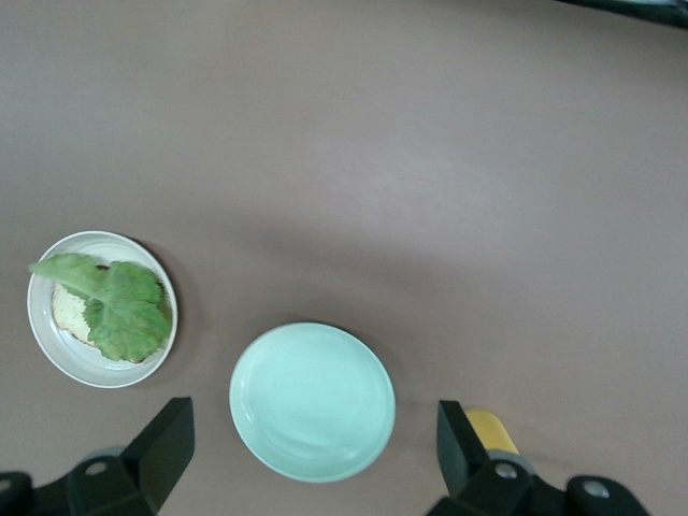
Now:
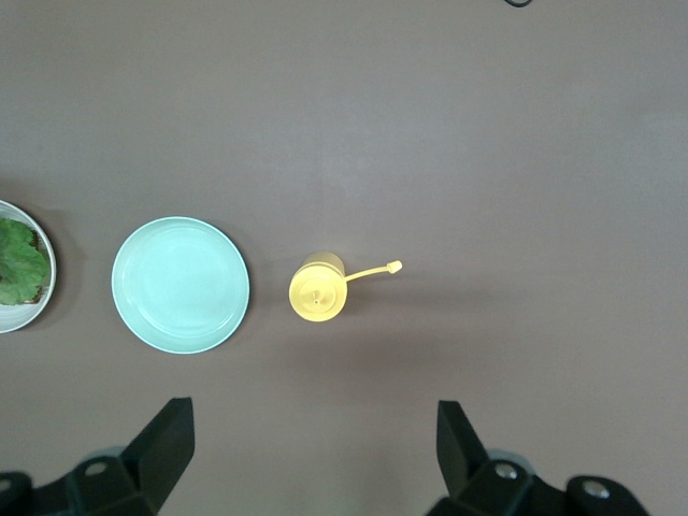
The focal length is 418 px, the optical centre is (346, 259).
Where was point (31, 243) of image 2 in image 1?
[157, 302]
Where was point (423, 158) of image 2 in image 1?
[644, 342]
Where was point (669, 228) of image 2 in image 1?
out of view
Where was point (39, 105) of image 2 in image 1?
[209, 149]
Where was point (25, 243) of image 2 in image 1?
[150, 302]
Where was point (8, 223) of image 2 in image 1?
[138, 271]
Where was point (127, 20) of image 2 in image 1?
[341, 81]
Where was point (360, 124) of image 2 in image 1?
[581, 280]
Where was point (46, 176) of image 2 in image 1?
[193, 229]
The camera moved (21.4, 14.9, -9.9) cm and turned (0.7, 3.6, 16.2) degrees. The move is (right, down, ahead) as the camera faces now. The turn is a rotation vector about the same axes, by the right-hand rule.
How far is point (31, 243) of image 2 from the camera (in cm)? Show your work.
Same point in image 1: (157, 302)
Lens distortion: small
With the camera's turn undone = (157, 302) rotated by (-0.7, -3.6, -16.2) degrees = (145, 365)
Shift in y = 365 - 243 = 122 px
Pixels from centre = 365 - 259 = 106 px
Depth = (focal length × move down - pixels from centre × move ahead) / shift = (418 × 14.9 - 106 × (-9.9)) / 122 = (6228.2 - (-1049.4)) / 122 = 7277.6 / 122 = 59.7 cm
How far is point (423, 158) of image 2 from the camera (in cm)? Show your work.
Same point in image 1: (644, 342)
Lens distortion: small
With the camera's turn undone = (644, 342) rotated by (-0.7, -3.6, -16.2) degrees = (618, 264)
Shift in x = 618 - 423 = 195 px
Pixels from centre = 618 - 346 = 272 px
Depth = (focal length × move right - pixels from centre × move ahead) / shift = (418 × 21.4 - 272 × (-9.9)) / 195 = (8945.2 - (-2692.8)) / 195 = 11638 / 195 = 59.7 cm
